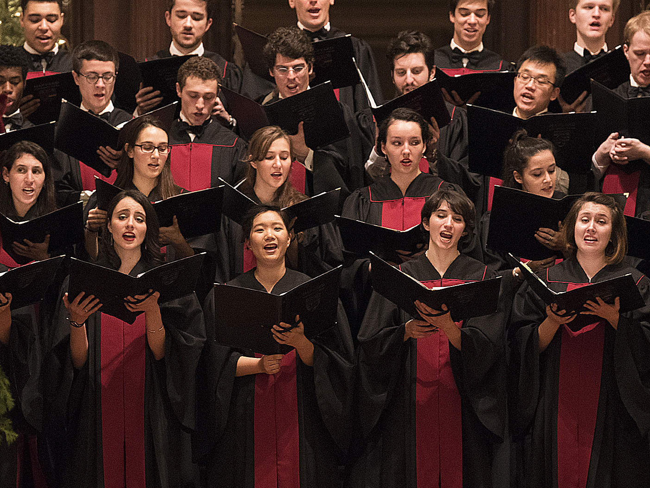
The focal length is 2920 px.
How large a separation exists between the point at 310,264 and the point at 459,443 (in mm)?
1309

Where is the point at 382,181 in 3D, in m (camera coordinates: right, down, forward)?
(0.25, -0.27, 12.49)

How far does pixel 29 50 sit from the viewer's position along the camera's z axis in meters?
15.0

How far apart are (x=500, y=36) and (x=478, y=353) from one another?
27.2ft

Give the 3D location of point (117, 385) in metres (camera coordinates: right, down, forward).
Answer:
(-0.79, 0.54, 11.10)

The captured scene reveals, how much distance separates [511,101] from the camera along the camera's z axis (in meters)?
13.1

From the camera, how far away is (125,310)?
10512 mm

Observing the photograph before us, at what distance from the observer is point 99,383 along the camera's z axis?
1112 cm

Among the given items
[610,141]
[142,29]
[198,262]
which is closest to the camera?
[198,262]

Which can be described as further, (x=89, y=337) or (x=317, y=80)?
(x=317, y=80)

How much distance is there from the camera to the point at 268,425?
36.0ft

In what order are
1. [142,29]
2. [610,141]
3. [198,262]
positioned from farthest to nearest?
[142,29]
[610,141]
[198,262]

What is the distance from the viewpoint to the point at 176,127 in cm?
1323

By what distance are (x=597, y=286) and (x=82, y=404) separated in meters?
2.16

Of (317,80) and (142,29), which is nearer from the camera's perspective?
(317,80)

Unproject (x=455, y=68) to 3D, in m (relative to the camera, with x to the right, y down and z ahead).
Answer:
(0.68, -0.91, 15.17)

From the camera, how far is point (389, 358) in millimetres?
11050

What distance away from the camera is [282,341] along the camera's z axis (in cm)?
1070

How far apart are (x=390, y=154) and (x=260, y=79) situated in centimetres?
267

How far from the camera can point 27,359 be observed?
11.2 meters

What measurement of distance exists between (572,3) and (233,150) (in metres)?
2.35

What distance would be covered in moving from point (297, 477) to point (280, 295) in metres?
1.06

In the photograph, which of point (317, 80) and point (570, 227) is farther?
point (317, 80)
